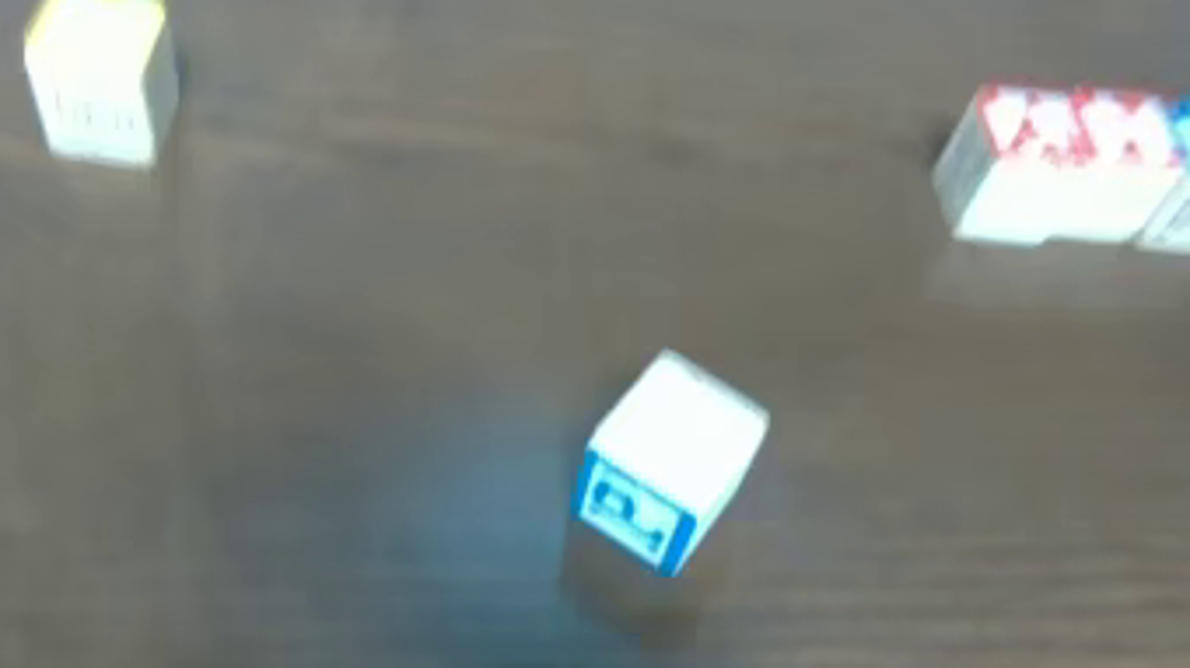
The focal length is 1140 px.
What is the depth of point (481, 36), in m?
0.36
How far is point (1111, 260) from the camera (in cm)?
34.4
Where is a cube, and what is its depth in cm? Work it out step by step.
Location: (680, 431)
Opposite edges: (612, 537), (719, 382)
Span in pixels = sqrt((719 - 612)^2 + (537 - 382)^2) = 188 px
Real span ≈ 4.3 cm
Depth = focal length * real span / span in pixels = 1140 * 4.3 / 188 = 26.1 cm
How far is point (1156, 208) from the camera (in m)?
0.34
